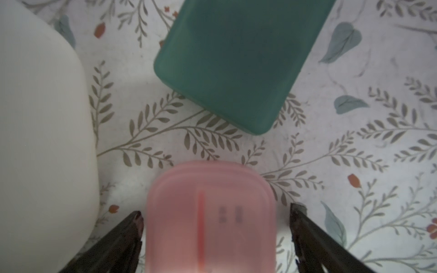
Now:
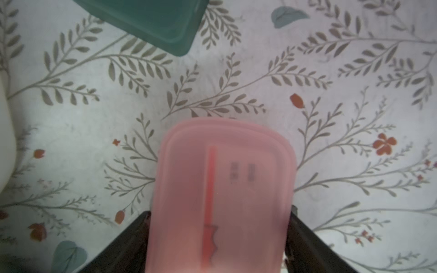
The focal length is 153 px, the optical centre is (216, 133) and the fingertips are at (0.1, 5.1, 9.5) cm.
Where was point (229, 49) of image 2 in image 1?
[294, 129]
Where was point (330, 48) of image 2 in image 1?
[387, 134]
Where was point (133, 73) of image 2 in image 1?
[206, 144]
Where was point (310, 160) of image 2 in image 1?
[365, 238]
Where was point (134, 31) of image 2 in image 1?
[213, 111]
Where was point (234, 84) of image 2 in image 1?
[296, 161]
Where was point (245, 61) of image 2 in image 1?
[308, 141]
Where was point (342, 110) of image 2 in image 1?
[397, 193]
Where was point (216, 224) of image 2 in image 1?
out of view
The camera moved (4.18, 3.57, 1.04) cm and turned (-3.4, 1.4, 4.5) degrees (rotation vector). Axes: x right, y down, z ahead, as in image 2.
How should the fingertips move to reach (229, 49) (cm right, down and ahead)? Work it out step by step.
In image 1: (294, 129)
Lens distortion: small
Without the rotation = (294, 129) rotated by (3.4, -1.4, -4.5) degrees = (289, 114)
Shift in y = 114 - 49 = 65 px
Pixels from centre = 114 - 133 = -19 px
Depth = (focal length * move down - pixels from centre * move ahead) / shift = (153 * 3.57 - (-19) * 1.04) / 65 = (546.21 - (-19.76)) / 65 = 565.97 / 65 = 8.7 cm
Right of the camera ≈ 0.7 cm
Down from the camera ≈ -4.5 cm
From the fingertips = (right, down, depth) - fingertips = (0.7, -4.5, 8.7) - (0.1, 5.1, 9.5) = (0.6, -9.6, -0.8) cm
Would the fingertips close on that exact spot? no
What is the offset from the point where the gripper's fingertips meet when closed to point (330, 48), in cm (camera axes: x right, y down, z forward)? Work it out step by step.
In image 1: (387, 134)
Lens distortion: small, but non-square pixels can throw off triangulation
Depth ≈ 9.5 cm
Right of the camera ≈ 7.1 cm
Down from the camera ≈ -5.0 cm
From the fingertips = (right, down, depth) - fingertips = (7.1, -5.0, 9.5) - (0.1, 5.1, 9.5) = (7.0, -10.1, 0.0) cm
Would the fingertips close on that exact spot? no
